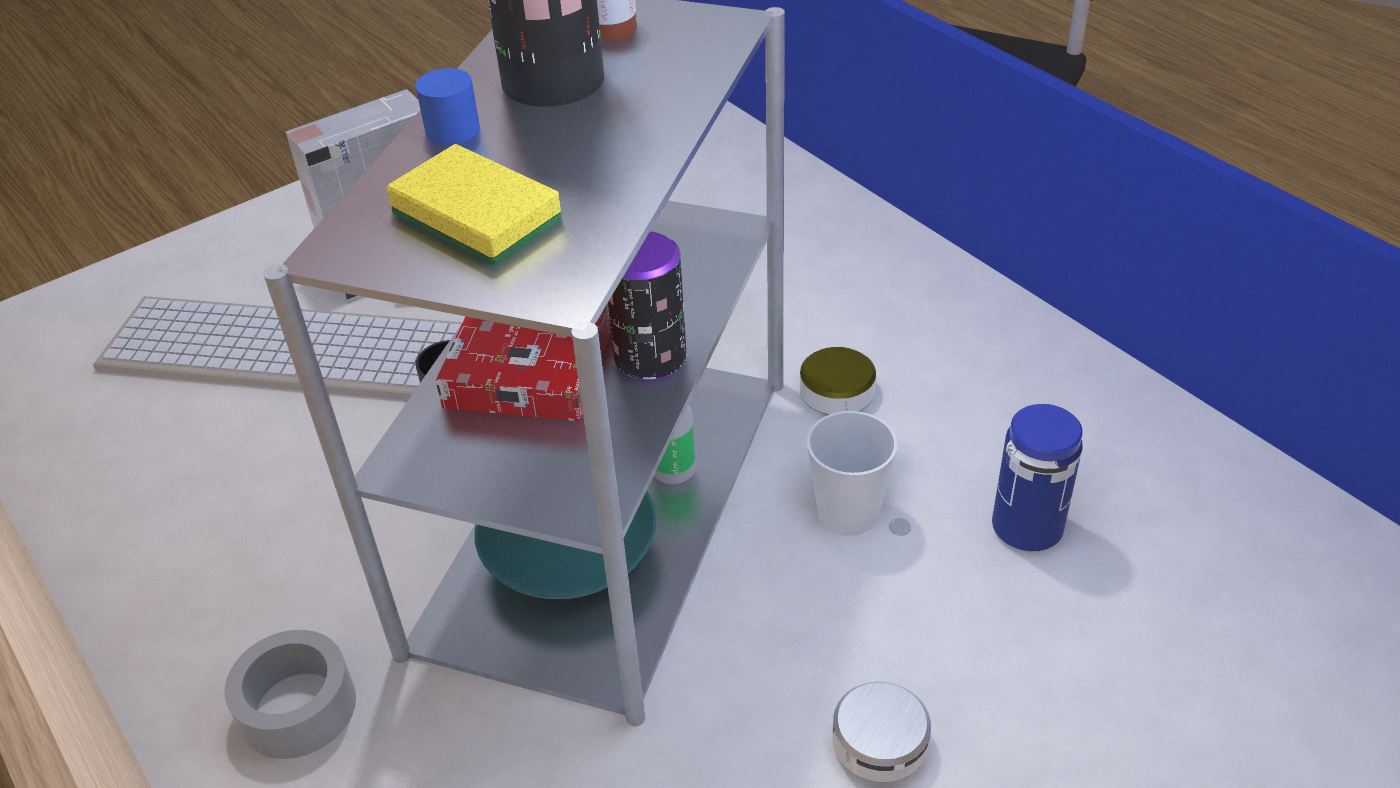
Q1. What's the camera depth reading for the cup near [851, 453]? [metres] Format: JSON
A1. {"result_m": 1.36}

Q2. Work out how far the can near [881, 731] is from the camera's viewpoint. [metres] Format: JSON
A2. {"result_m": 1.15}

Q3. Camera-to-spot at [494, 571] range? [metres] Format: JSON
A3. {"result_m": 1.28}

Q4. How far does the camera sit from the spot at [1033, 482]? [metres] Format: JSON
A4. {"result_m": 1.26}

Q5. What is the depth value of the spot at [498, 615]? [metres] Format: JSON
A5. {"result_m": 1.29}

